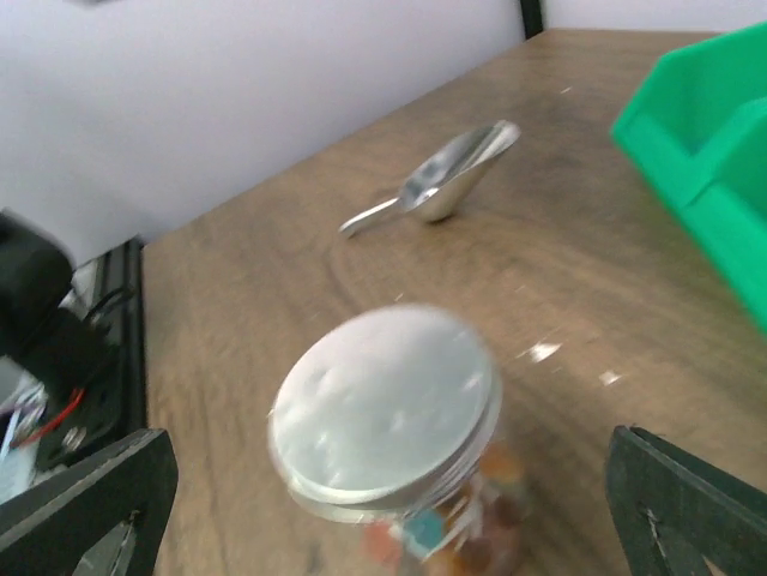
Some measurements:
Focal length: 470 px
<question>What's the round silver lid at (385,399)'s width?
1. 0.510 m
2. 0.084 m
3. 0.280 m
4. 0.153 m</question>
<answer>2.</answer>
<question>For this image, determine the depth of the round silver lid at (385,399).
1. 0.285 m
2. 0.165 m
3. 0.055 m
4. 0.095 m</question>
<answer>2.</answer>
